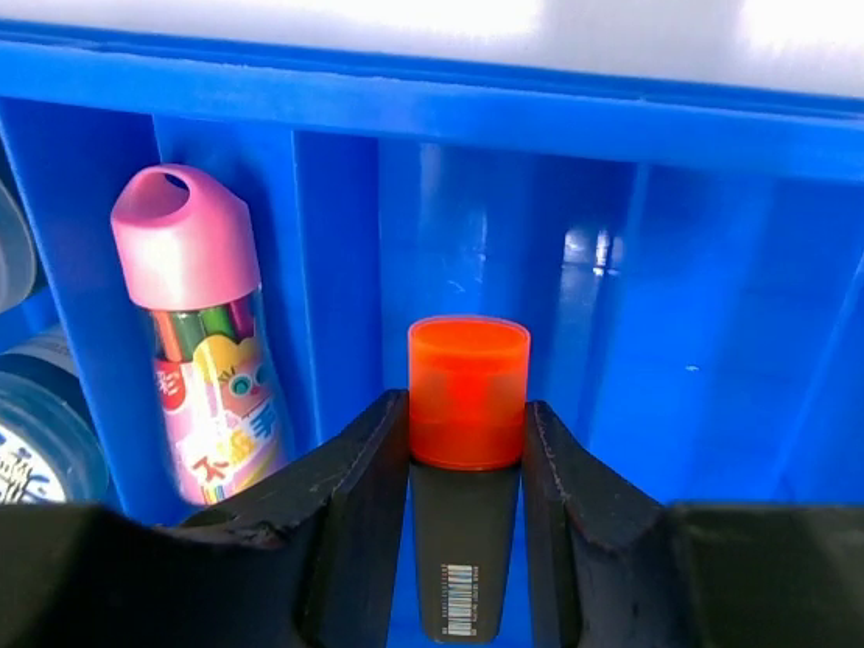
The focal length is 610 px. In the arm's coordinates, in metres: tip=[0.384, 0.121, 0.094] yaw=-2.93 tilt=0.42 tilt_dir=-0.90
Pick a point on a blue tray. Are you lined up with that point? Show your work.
Blue tray: at (744, 273)
Spot straight below the gripper: (465, 410)
Gap right in the image ≈ 0.076 m
Gap up in the image ≈ 0.009 m
Image right, in the arm's axes = (cos(yaw), sin(yaw)) = (cos(-2.93), sin(-2.93)) = (-0.978, -0.210)
Image up, in the arm's axes = (-sin(yaw), cos(yaw)) = (0.210, -0.978)
Move = gap right * image right + gap up * image up = 0.076 * (-0.978, -0.210) + 0.009 * (0.210, -0.978) = (-0.072, -0.025) m
Target = tip + move = (0.384, 0.121) + (-0.072, -0.025) = (0.312, 0.096) m
Length of the move = sqrt((-0.072)^2 + (-0.025)^2) = 0.076 m
Lined up (within 0.02 m)? 0.076 >= 0.02, so no
